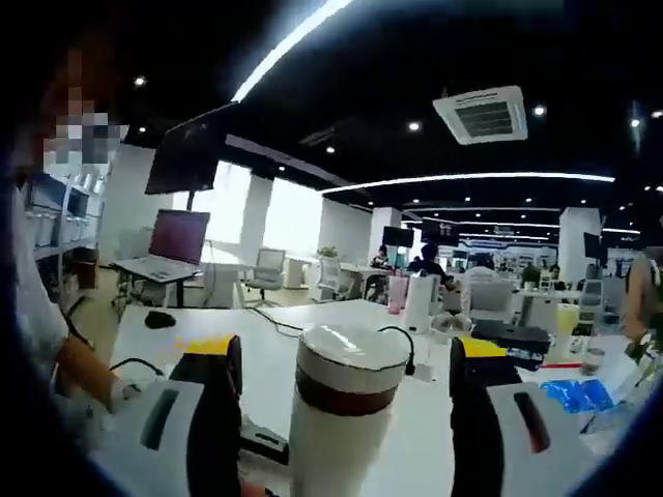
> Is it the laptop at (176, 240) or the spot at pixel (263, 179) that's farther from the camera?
The spot at pixel (263, 179)
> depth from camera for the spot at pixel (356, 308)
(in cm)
107 cm
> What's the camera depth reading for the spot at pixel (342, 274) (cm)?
353 cm
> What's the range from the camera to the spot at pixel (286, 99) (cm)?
255 cm
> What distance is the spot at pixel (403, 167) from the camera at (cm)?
410 cm
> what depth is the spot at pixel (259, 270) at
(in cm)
298 cm
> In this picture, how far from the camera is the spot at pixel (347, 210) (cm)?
616 cm
